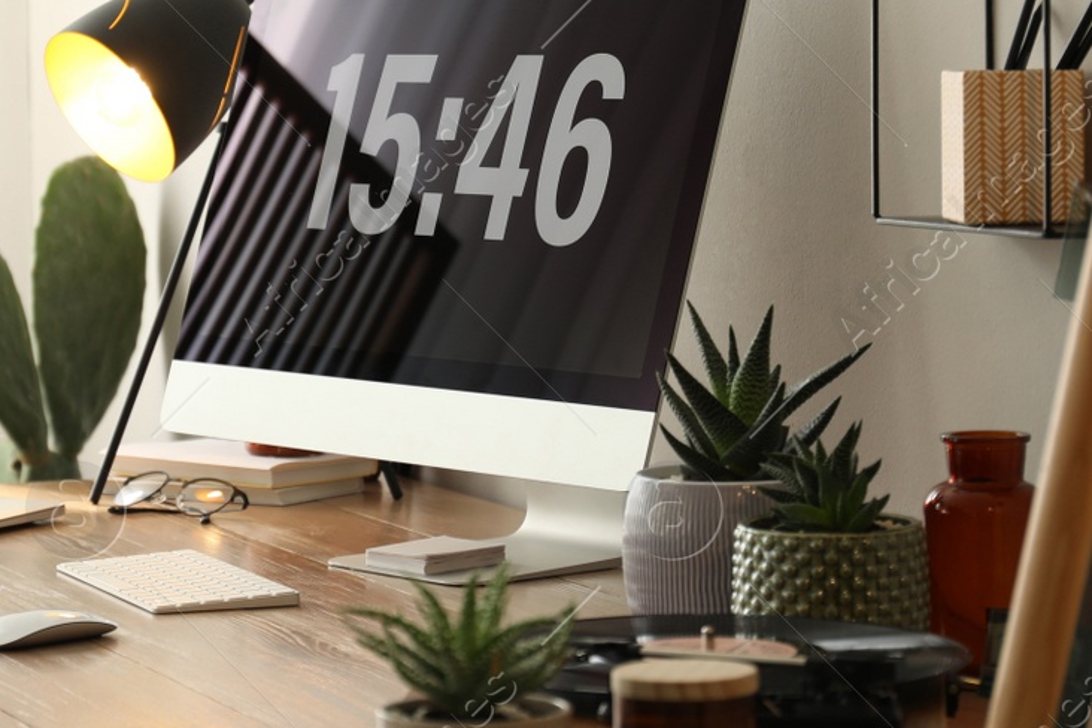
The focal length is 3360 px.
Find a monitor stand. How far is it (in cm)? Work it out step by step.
Position in the image: (545, 537)
Edges: (327, 563), (621, 518)
Size in pixels = √((621 - 327)² + (563 - 518)²) = 297 px
Physical size ≈ 23.0 cm
Distance from the camera = focal length · physical size / size in pixels = 3360 · 23.0 / 297 = 260.2 cm
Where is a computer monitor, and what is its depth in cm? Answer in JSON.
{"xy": [469, 196], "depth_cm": 260.1}
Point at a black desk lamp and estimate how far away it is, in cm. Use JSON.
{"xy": [148, 100], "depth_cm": 279.5}
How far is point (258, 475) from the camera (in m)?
2.845
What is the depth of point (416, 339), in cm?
259.9
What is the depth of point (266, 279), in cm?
277.4
